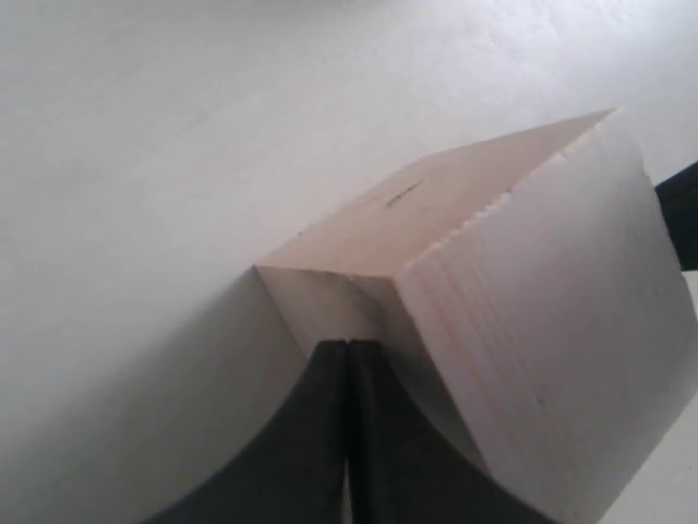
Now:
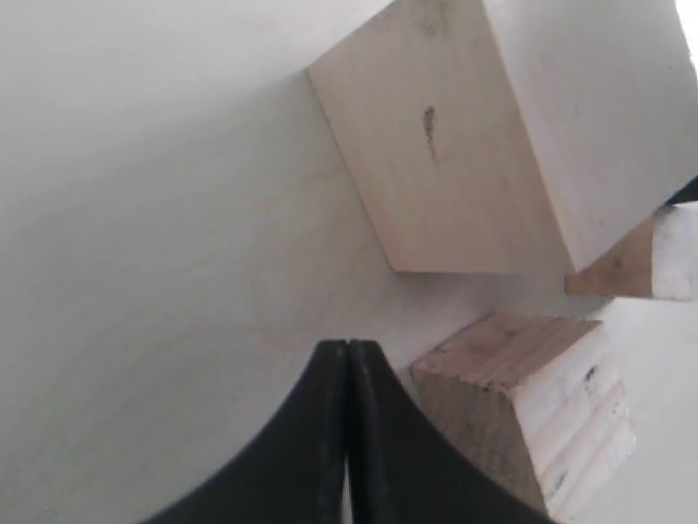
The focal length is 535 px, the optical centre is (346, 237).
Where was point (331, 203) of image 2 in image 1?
[215, 349]
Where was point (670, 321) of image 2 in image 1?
hidden
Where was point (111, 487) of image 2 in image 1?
out of view
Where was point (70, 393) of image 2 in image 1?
out of view
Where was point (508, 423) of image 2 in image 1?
out of view
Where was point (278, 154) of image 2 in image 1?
[135, 316]
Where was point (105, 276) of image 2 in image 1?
out of view
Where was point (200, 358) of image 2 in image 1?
out of view
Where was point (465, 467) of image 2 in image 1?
on the gripper
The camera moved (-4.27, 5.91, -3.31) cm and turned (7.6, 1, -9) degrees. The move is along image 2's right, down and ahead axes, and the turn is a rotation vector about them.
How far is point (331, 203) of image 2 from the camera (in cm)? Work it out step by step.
Same point in image 1: (215, 349)
Lens distortion: small
With the camera's turn undone = (215, 349) rotated by (-7.6, -1, 9) degrees = (178, 402)
Parallax in y = 402 - 203 = 199 px
Pixels from centre = 402 - 237 = 165 px
Depth = (focal length × move down - pixels from centre × move ahead) / parallax = (535 × 5.91 - 165 × (-3.31)) / 199 = (3161.85 - (-546.15)) / 199 = 3708 / 199 = 18.6 cm
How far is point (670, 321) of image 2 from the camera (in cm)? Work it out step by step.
Same point in image 1: hidden, so can't triangulate
Depth ≈ 29.1 cm
